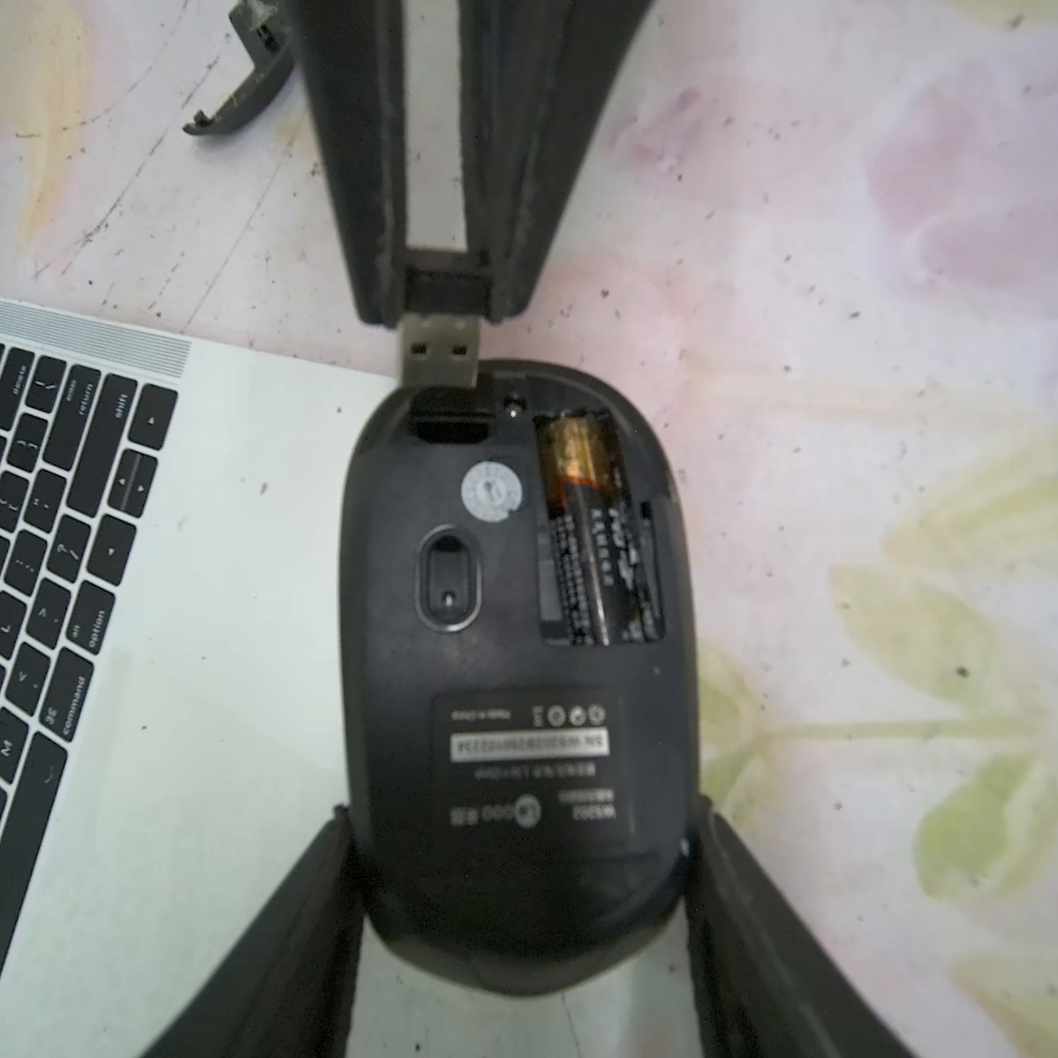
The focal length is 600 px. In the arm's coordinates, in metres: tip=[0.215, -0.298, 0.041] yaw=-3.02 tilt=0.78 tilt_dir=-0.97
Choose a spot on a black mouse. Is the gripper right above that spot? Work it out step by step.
Black mouse: pixel (510, 733)
Going straight down, the gripper lands at: (522, 850)
Offset right in the picture: about 0.005 m (measured parallel to the ground, though from here the point appears left of the landing spot)
Offset up in the picture: about 0.018 m
Picture right, in the arm's axes = (cos(yaw), sin(yaw)) = (cos(-3.02), sin(-3.02)) = (-0.993, -0.121)
Picture up, in the arm's axes = (-sin(yaw), cos(yaw)) = (0.121, -0.993)
Move = offset right * picture right + offset up * picture up = 0.005 * (-0.993, -0.121) + 0.018 * (0.121, -0.993) = (-0.003, -0.018) m
Target = tip + move = (0.215, -0.298) + (-0.003, -0.018) = (0.212, -0.316) m
Distance to move = sqrt((-0.003)^2 + (-0.018)^2) = 0.018 m
Lined up (within 0.02 m)? 0.018 < 0.02, so yes
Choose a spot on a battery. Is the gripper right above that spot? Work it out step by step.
Battery: pixel (589, 531)
Going straight down, the gripper lands at: (522, 850)
Offset right in the picture: about 0.015 m
Offset up in the picture: about 0.047 m
Picture right, in the arm's axes = (cos(yaw), sin(yaw)) = (cos(-3.02), sin(-3.02)) = (-0.993, -0.121)
Picture up, in the arm's axes = (-sin(yaw), cos(yaw)) = (0.121, -0.993)
Move = offset right * picture right + offset up * picture up = 0.015 * (-0.993, -0.121) + 0.047 * (0.121, -0.993) = (-0.009, -0.048) m
Target = tip + move = (0.215, -0.298) + (-0.009, -0.048) = (0.206, -0.346) m
Distance to move = sqrt((-0.009)^2 + (-0.048)^2) = 0.049 m
Lined up (within 0.02 m)? 0.049 >= 0.02, so no
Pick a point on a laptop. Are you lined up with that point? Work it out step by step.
Laptop: pixel (236, 594)
Going straight down, the gripper lands at: (522, 850)
Offset right in the picture: about -0.086 m
Offset up in the picture: about 0.042 m
Picture right, in the arm's axes = (cos(yaw), sin(yaw)) = (cos(-3.02), sin(-3.02)) = (-0.993, -0.121)
Picture up, in the arm's axes = (-sin(yaw), cos(yaw)) = (0.121, -0.993)
Move = offset right * picture right + offset up * picture up = -0.086 * (-0.993, -0.121) + 0.042 * (0.121, -0.993) = (0.090, -0.031) m
Target = tip + move = (0.215, -0.298) + (0.090, -0.031) = (0.305, -0.329) m
Distance to move = sqrt(0.090^2 + (-0.031)^2) = 0.095 m
Lined up (within 0.02 m)? 0.095 >= 0.02, so no
